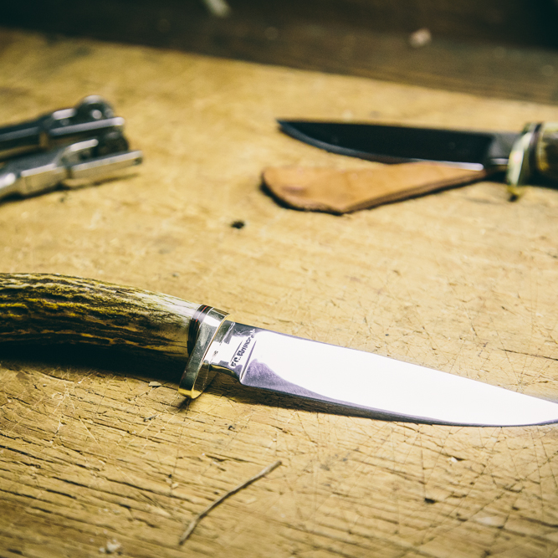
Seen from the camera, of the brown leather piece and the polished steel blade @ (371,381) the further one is the brown leather piece.
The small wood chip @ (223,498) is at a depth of 7.5 inches.
